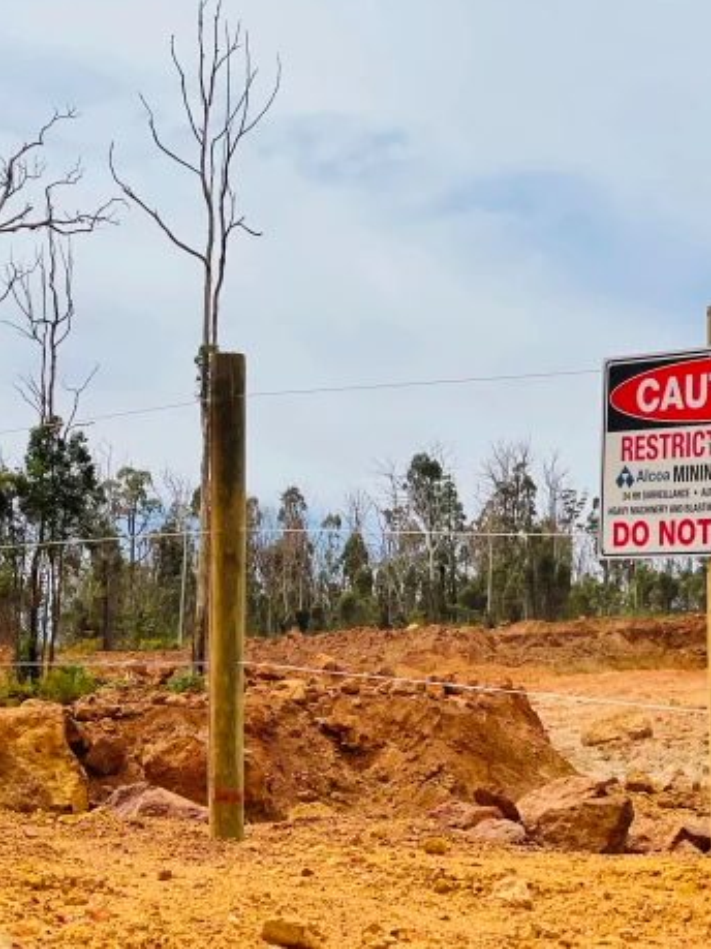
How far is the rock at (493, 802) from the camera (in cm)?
928.9
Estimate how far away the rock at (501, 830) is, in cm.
842.2
